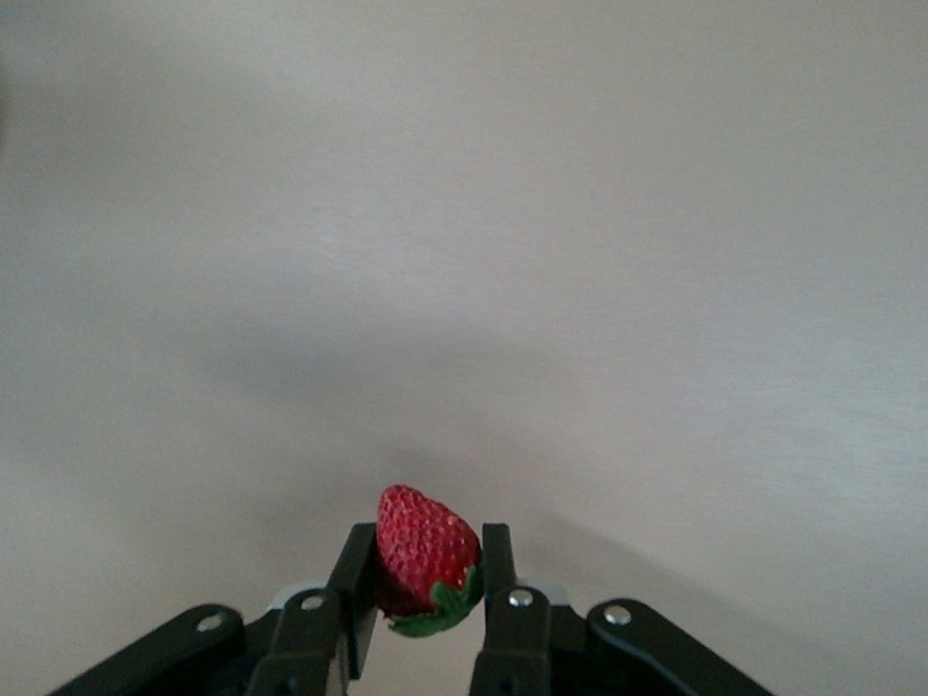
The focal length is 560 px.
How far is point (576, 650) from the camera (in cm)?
10.7
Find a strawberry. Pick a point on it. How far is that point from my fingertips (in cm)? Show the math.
Where the fingertips would meet: at (430, 554), depth ≈ 16.4 cm
Strawberry: at (429, 583), depth ≈ 13.1 cm
Ahead = object depth - fingertip depth = 13.1 - 16.4 = -3.3 cm
Right of the fingertips ≈ 0.2 cm
Down from the fingertips ≈ -0.5 cm
Straight-line distance = √(ahead² + right² + down²) = √((-3.3)² + 0.2² + (-0.5)²) = 3.3 cm
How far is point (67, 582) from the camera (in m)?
0.27
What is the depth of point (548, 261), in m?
0.23
